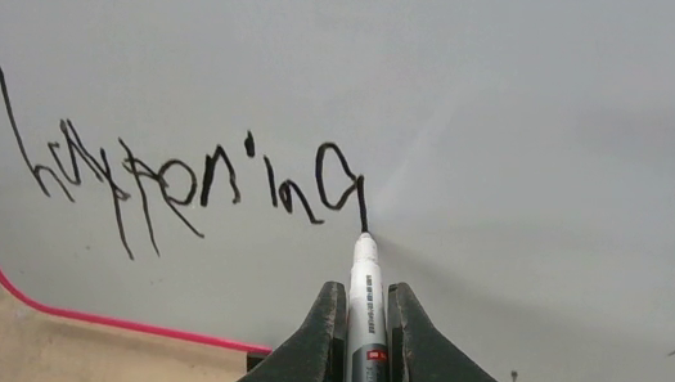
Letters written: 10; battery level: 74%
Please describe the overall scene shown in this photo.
A dark two-fingered gripper holds a mostly white marker against a pale, smooth writing surface. Black handwritten letters run across the left and middle of the surface, and a pink-red edge is visible at the lower left. A tan area lies beyond that edge.
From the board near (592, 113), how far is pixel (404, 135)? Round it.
0.06 m
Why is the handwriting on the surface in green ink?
The handwriting is in black ink, not green.
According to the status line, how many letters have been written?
The status line states that 10 letters have been written.
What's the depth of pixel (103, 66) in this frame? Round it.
0.20 m
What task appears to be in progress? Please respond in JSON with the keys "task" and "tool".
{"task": "writing letters on a board", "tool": "marker"}
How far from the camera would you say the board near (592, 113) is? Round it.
0.15 m
